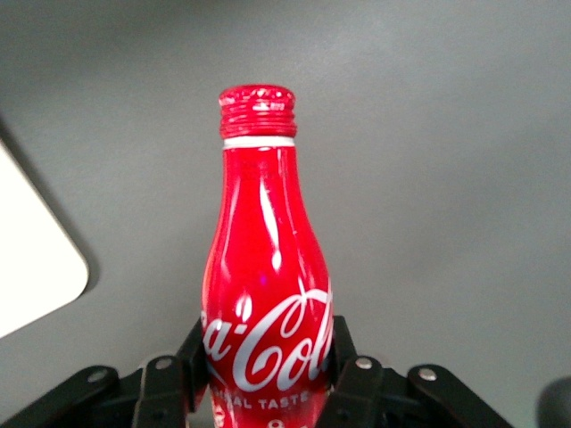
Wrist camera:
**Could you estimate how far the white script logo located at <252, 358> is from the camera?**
108 mm.

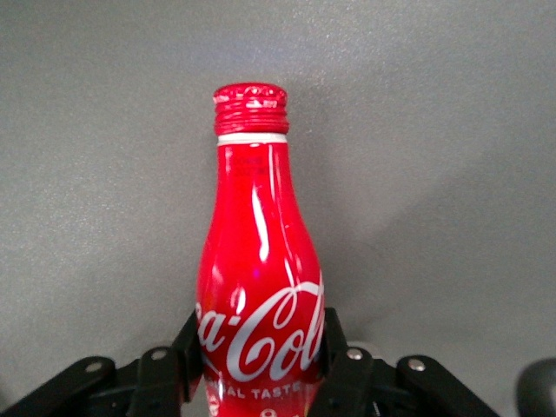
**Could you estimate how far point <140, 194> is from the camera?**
156 mm.

